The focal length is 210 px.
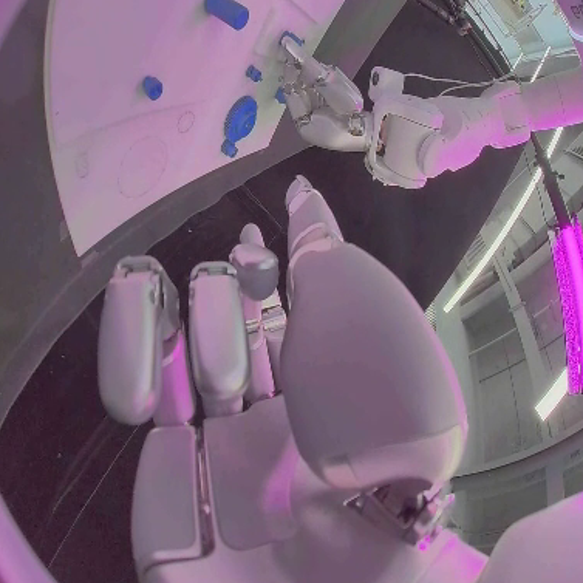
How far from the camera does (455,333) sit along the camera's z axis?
6.212 ft

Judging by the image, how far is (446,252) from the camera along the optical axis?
99.5 cm

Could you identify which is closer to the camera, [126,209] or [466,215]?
[126,209]

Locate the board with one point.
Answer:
(118,8)

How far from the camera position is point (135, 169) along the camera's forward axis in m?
0.166

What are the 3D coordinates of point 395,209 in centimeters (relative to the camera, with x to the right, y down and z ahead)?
(55.0, -34.6, 98.1)

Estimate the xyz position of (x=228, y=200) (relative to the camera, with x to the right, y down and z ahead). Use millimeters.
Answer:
(-264, -295, 801)

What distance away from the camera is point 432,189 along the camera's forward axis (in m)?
0.899

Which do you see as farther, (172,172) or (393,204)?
(393,204)

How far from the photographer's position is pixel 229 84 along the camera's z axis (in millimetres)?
197

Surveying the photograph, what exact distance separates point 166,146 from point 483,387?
3198 millimetres

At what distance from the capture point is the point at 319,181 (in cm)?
98.8

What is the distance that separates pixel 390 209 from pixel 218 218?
0.849 m

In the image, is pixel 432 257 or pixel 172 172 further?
pixel 432 257

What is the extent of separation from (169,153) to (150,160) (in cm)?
2.6

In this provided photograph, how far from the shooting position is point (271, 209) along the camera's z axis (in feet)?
3.016

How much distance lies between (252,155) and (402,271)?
39.59 inches

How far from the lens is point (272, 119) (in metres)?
0.352
